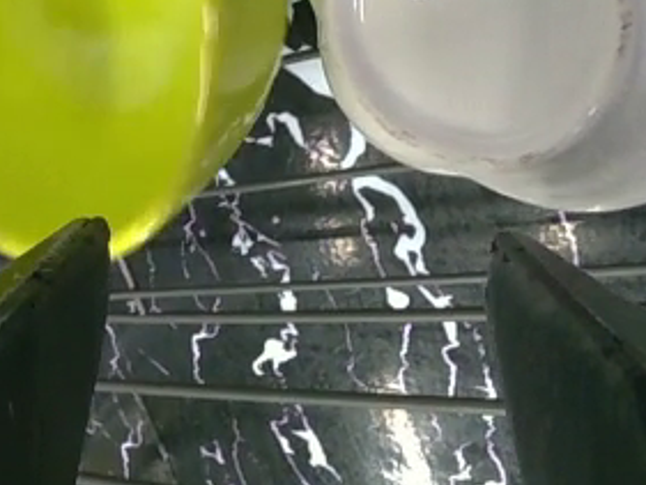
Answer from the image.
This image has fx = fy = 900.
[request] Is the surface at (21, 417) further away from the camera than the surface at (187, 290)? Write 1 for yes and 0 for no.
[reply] 0
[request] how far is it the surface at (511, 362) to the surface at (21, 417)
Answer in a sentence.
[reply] It comes to 6.9 centimeters.
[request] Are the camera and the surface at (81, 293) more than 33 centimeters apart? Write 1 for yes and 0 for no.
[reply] 0
